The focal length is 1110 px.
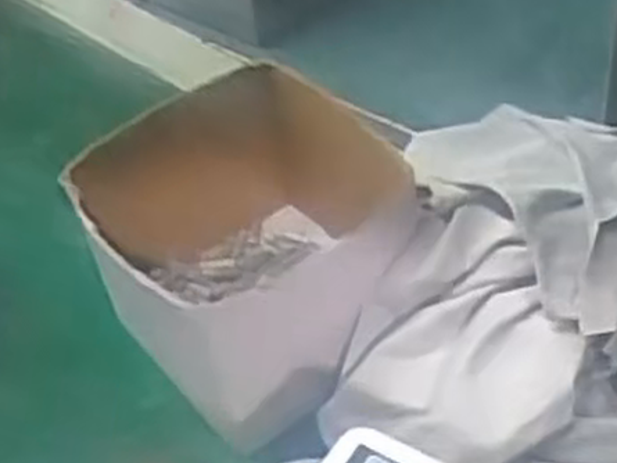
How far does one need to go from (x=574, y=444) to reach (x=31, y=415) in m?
0.304

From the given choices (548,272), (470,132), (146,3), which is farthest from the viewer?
(146,3)

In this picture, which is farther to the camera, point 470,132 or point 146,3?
point 146,3

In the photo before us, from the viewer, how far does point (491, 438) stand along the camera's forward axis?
503 millimetres

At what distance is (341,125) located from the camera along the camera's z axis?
59.4 cm

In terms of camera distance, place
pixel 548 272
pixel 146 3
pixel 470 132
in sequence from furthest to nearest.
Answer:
pixel 146 3, pixel 470 132, pixel 548 272

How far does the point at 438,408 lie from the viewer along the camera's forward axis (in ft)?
1.706

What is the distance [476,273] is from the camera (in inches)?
20.66

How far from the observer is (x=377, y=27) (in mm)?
837

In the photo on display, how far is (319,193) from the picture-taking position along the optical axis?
624mm

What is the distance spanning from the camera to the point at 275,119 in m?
0.600

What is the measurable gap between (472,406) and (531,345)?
0.040 meters

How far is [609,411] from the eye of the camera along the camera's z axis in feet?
1.695

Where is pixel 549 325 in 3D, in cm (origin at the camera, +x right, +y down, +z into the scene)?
(11.0, 4.2, 49.8)

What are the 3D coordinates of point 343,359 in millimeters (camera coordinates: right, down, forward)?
(18, 64, 553)

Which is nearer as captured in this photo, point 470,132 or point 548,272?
point 548,272

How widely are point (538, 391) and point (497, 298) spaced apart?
0.160 ft

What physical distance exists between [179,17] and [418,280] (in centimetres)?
42.4

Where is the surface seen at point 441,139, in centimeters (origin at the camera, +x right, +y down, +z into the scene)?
(6.9, -4.8, 57.1)

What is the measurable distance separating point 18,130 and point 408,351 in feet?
1.278

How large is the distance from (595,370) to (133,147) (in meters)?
0.279

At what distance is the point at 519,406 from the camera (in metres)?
0.499
